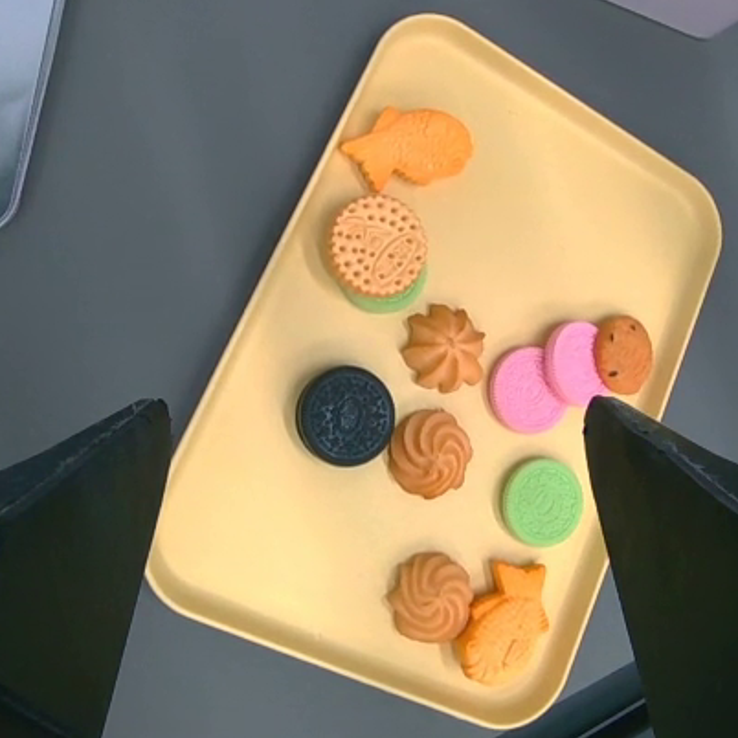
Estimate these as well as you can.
Is the gap between the gripper fingertips and the tray at (x=568, y=223) larger than 100 mm, measured in a straight line? Return a boolean.
Answer: true
Does 70 mm of forward motion undershoot the round tan cookie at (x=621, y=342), in terms of where the gripper's fingertips end up? Return a boolean.
Answer: true
To be centred horizontally in the shot, must the round tan cookie move to the right or to the left?
Answer: left
The tray at (x=568, y=223) doesn't move. Which direction in the frame, up or down, does the round tan cookie have to travel to reach it?
Answer: up
